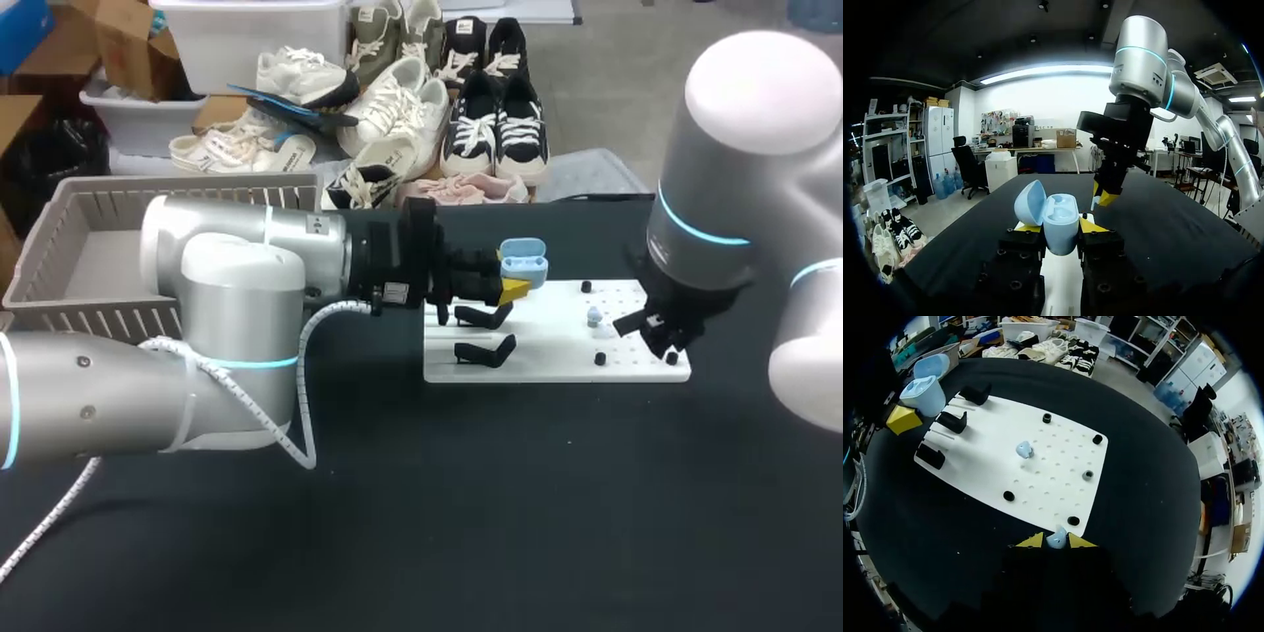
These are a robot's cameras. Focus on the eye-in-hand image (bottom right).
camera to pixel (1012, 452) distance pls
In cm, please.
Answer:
17.2 cm
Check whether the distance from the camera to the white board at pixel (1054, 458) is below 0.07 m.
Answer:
no
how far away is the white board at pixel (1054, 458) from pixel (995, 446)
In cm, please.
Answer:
8.1 cm
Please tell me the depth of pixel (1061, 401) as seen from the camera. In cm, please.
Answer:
21.9 cm
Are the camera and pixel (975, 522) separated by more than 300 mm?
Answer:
no
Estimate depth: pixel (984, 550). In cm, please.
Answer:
14.4 cm
